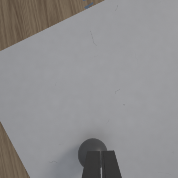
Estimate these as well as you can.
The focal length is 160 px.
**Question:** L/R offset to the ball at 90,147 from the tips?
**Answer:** 11 mm left, roughly.

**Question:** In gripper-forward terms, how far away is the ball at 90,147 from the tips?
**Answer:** About 89 mm.

